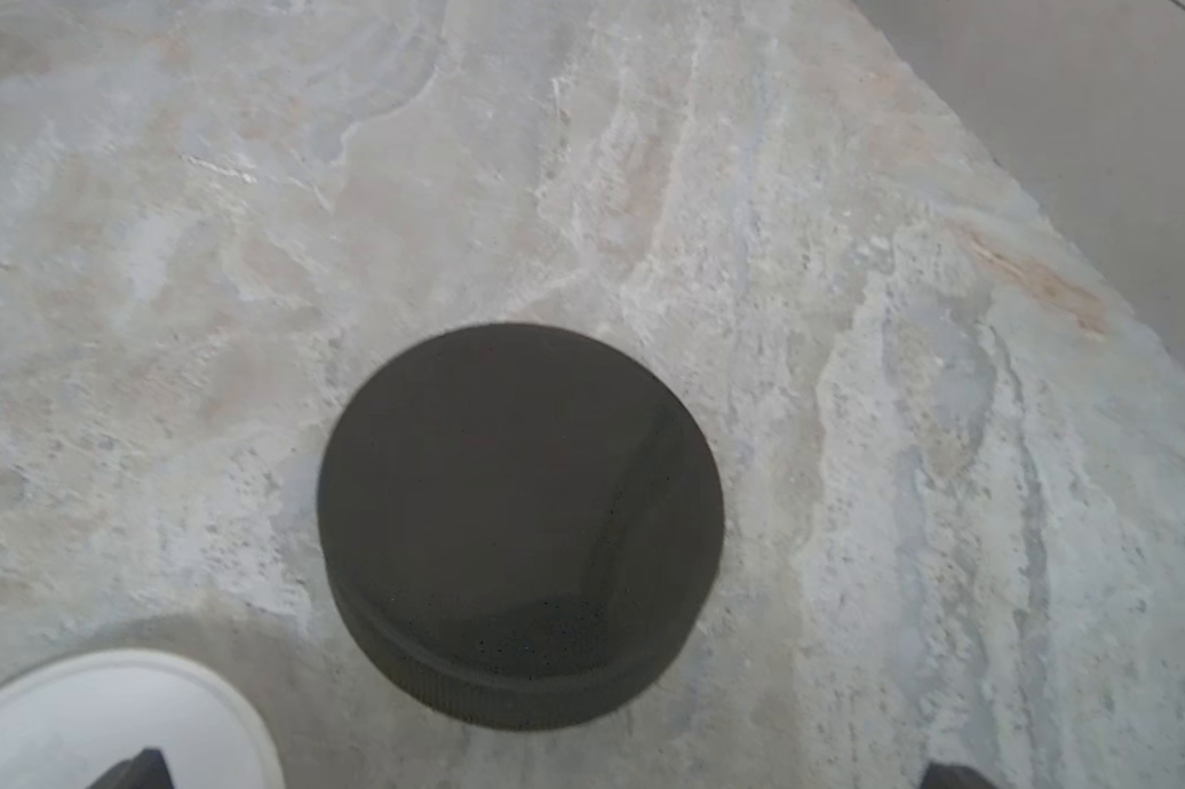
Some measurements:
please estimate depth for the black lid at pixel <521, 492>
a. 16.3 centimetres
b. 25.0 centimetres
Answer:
a
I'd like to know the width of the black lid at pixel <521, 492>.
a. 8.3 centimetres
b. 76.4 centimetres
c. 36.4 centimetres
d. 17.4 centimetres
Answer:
a
